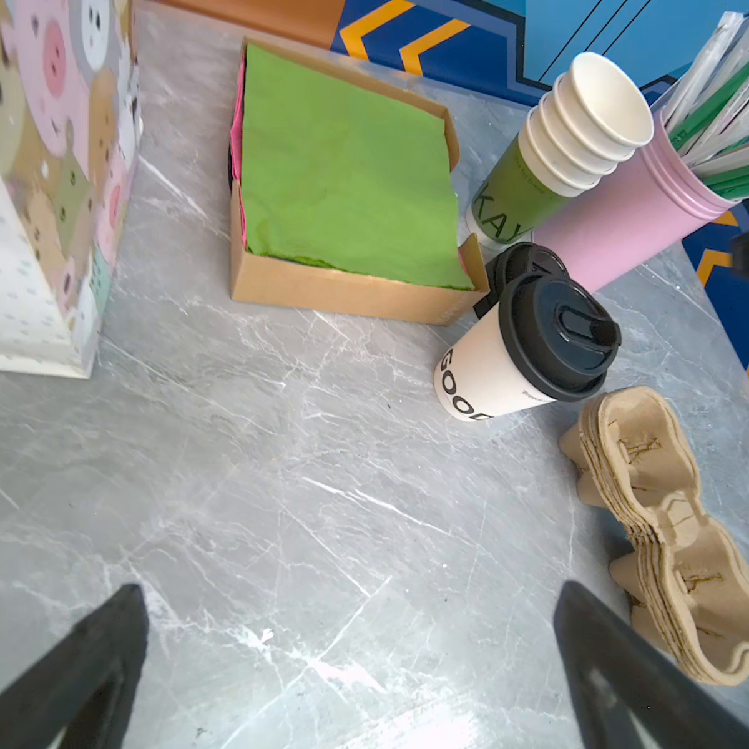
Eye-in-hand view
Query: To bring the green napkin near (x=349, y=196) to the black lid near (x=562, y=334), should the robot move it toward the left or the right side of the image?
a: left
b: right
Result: b: right
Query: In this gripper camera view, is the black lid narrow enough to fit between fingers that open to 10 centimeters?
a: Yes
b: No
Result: a: Yes
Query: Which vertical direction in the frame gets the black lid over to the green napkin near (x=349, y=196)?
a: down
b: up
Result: b: up
